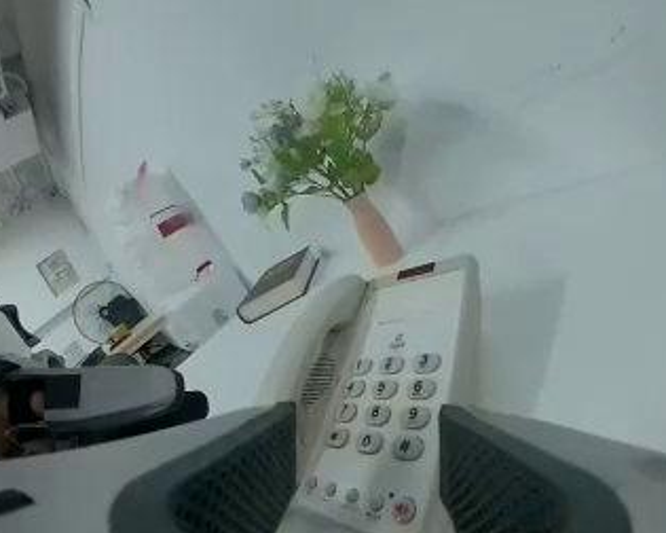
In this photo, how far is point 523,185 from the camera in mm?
434

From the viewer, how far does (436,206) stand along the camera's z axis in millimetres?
558

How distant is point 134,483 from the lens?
5.8 cm

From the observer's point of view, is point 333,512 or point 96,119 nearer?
point 333,512

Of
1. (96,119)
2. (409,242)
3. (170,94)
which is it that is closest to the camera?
(409,242)

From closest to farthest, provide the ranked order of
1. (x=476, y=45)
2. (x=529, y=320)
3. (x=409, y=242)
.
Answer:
(x=529, y=320) < (x=476, y=45) < (x=409, y=242)

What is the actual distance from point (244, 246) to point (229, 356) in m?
0.632

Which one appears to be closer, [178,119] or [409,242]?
[409,242]

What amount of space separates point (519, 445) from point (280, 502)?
8.5cm

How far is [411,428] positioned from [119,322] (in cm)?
459.6

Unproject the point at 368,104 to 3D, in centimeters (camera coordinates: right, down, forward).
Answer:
(4.7, -21.8, 39.8)

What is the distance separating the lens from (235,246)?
3.940ft

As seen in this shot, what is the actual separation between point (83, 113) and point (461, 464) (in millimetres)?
2537

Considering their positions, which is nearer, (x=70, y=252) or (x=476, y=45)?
(x=476, y=45)

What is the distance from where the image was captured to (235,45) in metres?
0.630

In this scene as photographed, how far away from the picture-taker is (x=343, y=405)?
0.745 feet

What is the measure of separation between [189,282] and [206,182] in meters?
0.410

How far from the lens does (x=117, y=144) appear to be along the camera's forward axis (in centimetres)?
150.3

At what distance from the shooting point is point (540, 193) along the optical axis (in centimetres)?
42.3

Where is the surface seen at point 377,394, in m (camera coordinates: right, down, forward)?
(0.030, 0.090, 0.213)

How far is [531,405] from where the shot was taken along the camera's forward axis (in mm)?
181

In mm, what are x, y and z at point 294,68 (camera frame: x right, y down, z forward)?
(-80, -395, 575)

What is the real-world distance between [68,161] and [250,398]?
3.899m
